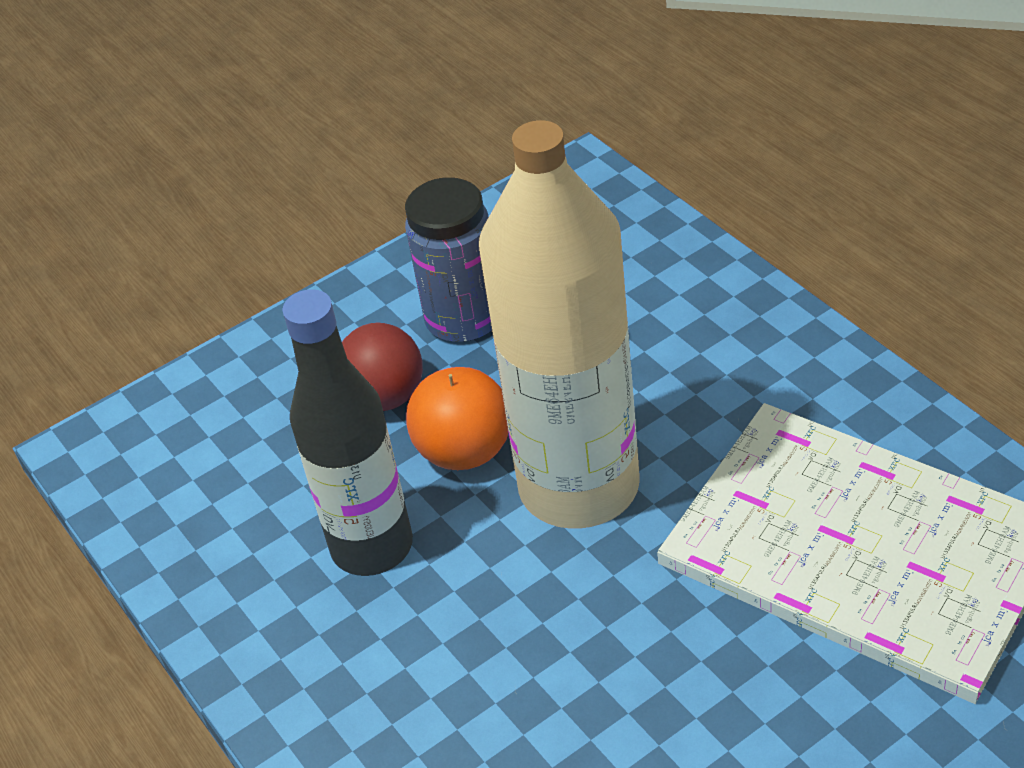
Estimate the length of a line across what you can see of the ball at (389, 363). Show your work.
Physical size ≈ 6.2 cm
Opposite edges: (364, 325), (411, 394)
Apparent size = √((411 − 364)² + (394 − 325)²) = 83 px
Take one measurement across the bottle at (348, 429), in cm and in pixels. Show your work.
Physical size ≈ 5.8 cm
Opposite edges: (297, 445), (384, 419)
Apparent size = √((384 − 297)² + (445 − 419)²) = 91 px
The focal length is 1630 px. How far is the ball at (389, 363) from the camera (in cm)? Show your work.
Distance = focal length × physical size / apparent size = 1630 × 6.2 / 83 = 121.8 cm
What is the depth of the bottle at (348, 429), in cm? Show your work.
Distance = focal length × physical size / apparent size = 1630 × 5.8 / 91 = 103.9 cm
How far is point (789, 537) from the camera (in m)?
1.101
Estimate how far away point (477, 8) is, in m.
2.759
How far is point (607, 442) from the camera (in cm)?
108.9
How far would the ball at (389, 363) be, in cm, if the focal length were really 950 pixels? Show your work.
Distance = focal length × physical size / apparent size = 950 × 6.2 / 83 = 71.0 cm
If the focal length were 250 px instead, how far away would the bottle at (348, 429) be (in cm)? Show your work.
Distance = focal length × physical size / apparent size = 250 × 5.8 / 91 = 15.9 cm
